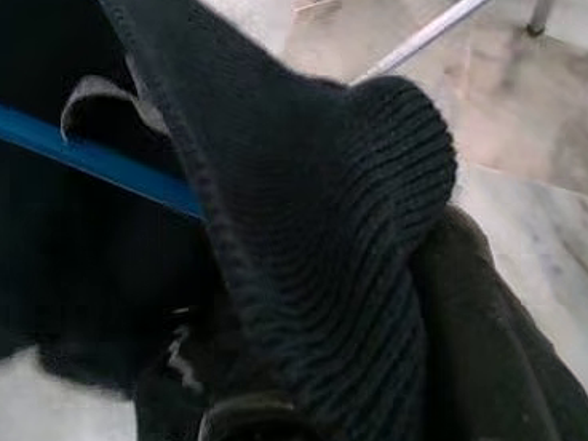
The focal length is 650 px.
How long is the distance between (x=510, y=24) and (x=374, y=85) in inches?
46.04

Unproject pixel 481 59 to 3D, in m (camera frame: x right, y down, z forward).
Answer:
(0.317, -0.273, 1.089)

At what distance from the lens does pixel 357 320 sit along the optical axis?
0.200 feet

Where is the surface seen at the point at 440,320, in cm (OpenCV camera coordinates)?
(1.4, 1.0, 6.5)

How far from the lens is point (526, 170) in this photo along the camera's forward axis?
1052mm

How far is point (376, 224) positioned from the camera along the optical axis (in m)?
0.07

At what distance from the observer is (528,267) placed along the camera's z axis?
99.7 centimetres

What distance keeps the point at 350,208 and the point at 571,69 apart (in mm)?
1227

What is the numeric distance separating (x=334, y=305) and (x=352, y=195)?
1.2 cm

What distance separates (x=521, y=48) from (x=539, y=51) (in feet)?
0.12

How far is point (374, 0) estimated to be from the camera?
3.430 feet

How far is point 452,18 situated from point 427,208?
2.848ft

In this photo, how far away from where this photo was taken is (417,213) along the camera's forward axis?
0.07m

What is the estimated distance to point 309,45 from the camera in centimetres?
97.6

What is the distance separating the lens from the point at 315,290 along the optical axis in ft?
0.20

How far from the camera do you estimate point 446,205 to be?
2.94 inches

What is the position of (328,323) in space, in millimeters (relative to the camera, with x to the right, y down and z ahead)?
(3, 9, 60)
